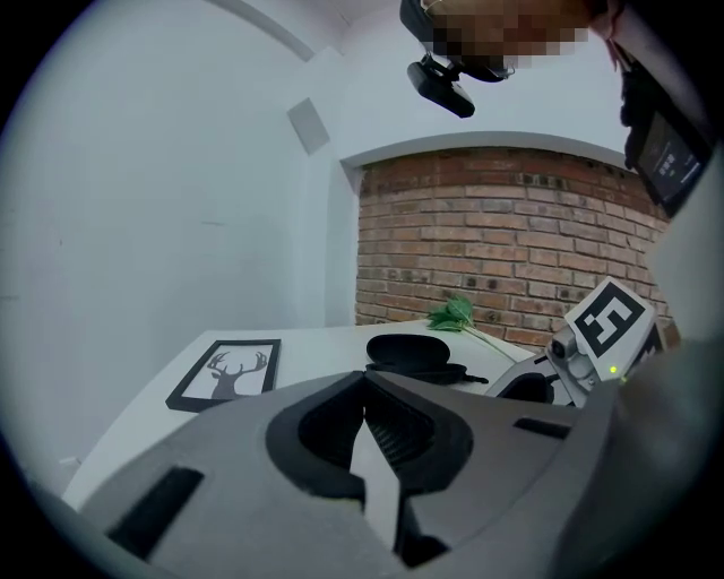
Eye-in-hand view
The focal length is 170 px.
| case in frame | Yes. |
| shallower of pixel x=389, y=260 and pixel x=492, y=222 | Pixel x=492, y=222. |
| pixel x=508, y=300 or pixel x=215, y=208 in front | Pixel x=215, y=208. |
